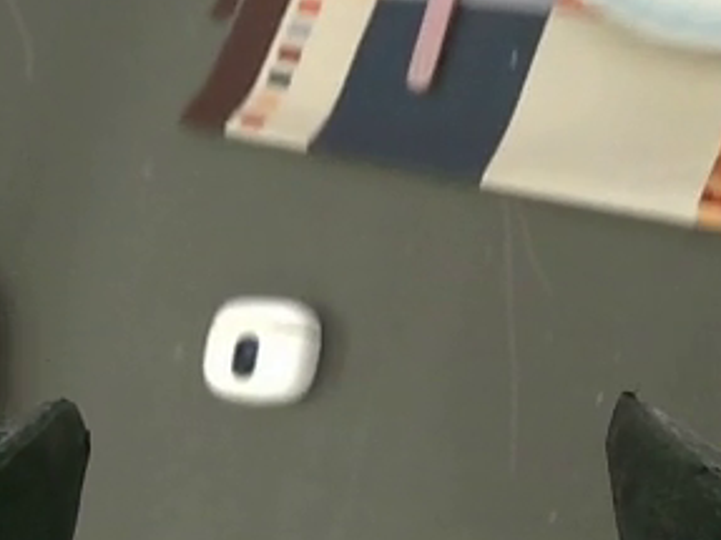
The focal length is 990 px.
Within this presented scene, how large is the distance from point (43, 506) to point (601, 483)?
0.273m

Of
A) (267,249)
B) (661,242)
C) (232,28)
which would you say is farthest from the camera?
(232,28)

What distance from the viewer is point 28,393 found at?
0.502m

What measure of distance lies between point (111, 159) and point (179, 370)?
136 mm

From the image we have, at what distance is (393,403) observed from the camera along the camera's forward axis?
411 mm

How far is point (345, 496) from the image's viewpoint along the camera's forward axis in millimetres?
405

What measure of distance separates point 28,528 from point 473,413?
0.940 ft

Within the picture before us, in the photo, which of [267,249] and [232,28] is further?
[232,28]

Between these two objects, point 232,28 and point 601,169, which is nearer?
point 601,169

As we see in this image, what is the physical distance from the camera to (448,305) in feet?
1.363

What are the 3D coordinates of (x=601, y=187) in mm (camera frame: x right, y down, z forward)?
(98, -33, 398)

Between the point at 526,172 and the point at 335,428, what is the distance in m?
0.135

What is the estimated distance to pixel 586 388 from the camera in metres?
0.377

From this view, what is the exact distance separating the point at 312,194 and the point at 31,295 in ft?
0.559

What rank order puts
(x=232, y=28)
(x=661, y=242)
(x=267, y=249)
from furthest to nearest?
(x=232, y=28)
(x=267, y=249)
(x=661, y=242)

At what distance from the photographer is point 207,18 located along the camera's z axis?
53.9 centimetres

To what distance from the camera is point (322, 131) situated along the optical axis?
473 mm

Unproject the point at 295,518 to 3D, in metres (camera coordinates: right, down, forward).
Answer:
(-0.027, 0.105, 0.412)

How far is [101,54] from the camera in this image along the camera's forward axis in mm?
567

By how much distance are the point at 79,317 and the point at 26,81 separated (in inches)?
6.67

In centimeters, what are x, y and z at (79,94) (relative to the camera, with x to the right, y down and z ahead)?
(-16.0, -10.0, 56.4)

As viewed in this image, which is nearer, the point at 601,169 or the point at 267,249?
the point at 601,169

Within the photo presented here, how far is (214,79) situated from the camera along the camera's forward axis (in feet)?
1.700
